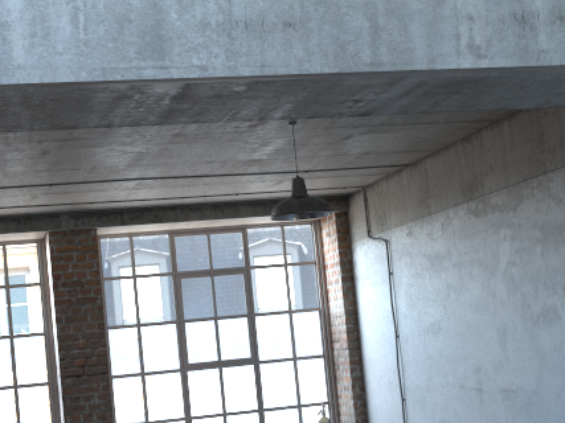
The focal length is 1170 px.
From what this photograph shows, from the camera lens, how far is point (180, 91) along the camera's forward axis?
5789mm

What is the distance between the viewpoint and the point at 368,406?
46.1 ft

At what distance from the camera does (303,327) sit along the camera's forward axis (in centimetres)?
1489

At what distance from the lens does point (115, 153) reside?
10.0 meters

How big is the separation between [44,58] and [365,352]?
921 centimetres

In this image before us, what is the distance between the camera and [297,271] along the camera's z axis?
1497 centimetres

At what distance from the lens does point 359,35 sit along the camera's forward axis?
575 cm

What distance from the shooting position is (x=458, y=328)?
11200 mm

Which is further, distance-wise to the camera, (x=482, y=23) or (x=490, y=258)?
(x=490, y=258)

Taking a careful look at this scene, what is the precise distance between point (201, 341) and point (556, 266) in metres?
6.33

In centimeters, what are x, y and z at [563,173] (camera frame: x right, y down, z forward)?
(216, -29, 902)

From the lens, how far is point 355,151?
11.1 m

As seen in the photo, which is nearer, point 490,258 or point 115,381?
point 490,258

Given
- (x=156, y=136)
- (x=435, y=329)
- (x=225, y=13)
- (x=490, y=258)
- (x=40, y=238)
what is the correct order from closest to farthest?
(x=225, y=13) < (x=156, y=136) < (x=490, y=258) < (x=435, y=329) < (x=40, y=238)

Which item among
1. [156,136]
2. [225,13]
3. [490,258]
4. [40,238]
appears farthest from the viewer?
[40,238]

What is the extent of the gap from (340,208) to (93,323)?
3278 millimetres

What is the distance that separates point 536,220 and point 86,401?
6154 millimetres

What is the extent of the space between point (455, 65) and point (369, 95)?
612 millimetres

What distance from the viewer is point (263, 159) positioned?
435 inches

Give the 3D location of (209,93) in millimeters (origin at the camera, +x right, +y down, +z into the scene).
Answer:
(-361, -586, 5882)

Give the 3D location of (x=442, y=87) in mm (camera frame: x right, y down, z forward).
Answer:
(853, -656, 6279)

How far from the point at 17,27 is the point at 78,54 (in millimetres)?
292
